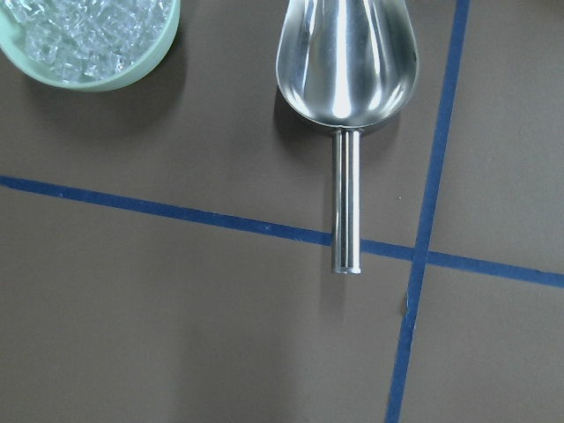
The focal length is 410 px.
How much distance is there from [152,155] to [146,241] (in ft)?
0.229

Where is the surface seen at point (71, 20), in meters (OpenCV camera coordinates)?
(-0.158, -0.141, 0.303)

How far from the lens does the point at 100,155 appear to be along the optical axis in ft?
1.089

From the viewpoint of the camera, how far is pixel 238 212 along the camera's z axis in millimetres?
322

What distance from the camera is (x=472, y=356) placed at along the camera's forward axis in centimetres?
30.6

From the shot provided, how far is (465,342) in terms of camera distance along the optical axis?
307mm

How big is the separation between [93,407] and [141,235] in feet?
0.467

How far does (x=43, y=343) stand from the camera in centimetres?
33.0

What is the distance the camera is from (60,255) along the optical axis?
331 millimetres

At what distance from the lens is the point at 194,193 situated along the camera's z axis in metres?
0.325

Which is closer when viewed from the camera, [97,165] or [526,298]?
[526,298]

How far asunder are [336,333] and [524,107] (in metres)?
0.226

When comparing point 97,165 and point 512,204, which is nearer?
point 512,204

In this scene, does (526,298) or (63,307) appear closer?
(526,298)

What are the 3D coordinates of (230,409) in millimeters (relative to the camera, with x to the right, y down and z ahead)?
(-41, 155, 317)

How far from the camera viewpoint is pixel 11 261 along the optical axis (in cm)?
33.4

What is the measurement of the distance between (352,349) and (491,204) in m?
0.153

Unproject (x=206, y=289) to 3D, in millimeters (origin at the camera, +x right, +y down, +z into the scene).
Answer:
(-60, 63, 322)

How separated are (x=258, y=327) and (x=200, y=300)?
50 mm

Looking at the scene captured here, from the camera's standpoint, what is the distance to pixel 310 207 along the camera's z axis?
0.319 m

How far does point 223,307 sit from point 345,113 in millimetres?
175
